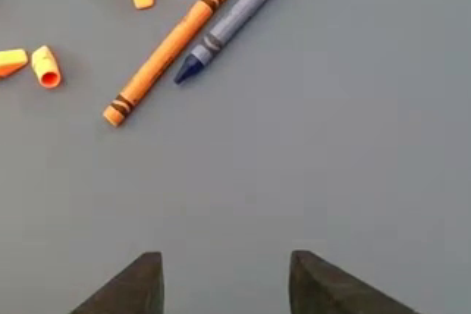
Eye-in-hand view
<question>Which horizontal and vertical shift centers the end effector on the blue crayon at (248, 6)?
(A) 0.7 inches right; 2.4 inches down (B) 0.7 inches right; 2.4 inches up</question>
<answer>B</answer>
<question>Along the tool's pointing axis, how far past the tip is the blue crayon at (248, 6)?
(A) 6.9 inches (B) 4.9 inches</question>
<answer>B</answer>
